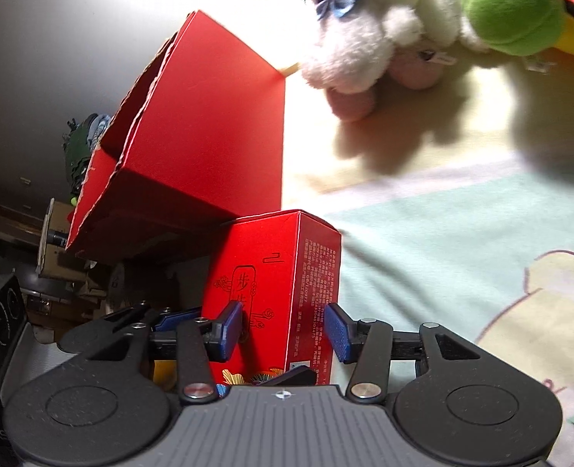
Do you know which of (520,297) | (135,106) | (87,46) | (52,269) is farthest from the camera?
(52,269)

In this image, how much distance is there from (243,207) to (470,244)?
0.484 ft

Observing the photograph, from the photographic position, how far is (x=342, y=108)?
0.608 feet

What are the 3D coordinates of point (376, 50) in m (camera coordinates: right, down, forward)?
(0.049, -0.099, 0.127)

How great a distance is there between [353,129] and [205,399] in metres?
0.201

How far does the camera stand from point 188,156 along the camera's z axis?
6.76 inches

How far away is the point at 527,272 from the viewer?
10.2 cm

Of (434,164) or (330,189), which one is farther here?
(330,189)

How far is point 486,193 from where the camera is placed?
12.6 centimetres

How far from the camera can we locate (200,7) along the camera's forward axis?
0.513 m

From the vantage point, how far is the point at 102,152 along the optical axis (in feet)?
1.248

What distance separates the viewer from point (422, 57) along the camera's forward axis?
13.7 centimetres

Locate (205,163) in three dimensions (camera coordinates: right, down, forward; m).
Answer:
(-0.054, -0.047, 0.181)

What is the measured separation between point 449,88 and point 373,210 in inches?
4.12

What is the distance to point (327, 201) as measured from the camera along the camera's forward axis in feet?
0.662

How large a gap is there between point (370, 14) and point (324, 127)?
0.110 metres

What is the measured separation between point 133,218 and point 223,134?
0.307ft

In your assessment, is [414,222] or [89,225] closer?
[414,222]

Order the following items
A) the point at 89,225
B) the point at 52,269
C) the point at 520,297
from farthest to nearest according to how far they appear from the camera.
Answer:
the point at 52,269, the point at 89,225, the point at 520,297

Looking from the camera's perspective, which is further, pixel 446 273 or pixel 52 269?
pixel 52 269

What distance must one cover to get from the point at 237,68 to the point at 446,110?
0.591 feet

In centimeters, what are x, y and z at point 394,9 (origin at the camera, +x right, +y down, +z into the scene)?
(6.0, -12.5, 11.4)

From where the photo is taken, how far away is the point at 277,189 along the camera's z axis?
235 mm
